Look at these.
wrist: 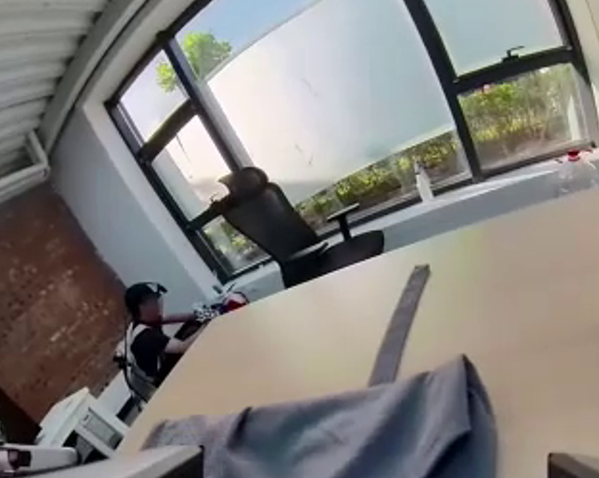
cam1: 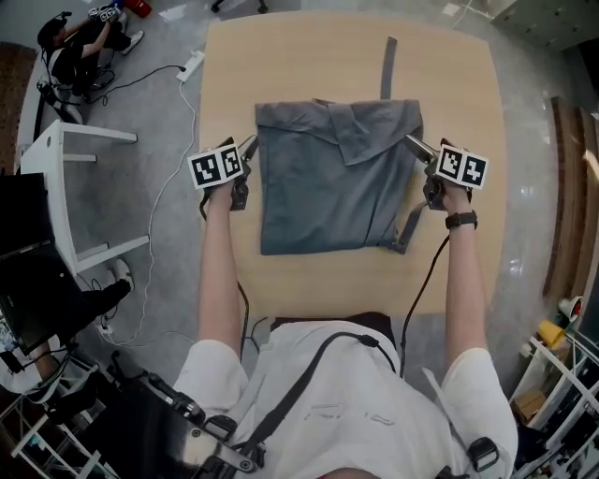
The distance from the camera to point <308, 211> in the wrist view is 2.50 metres.
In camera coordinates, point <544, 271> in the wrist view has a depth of 0.25 metres.
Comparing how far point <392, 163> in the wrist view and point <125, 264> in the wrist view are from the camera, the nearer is point <392, 163> in the wrist view.
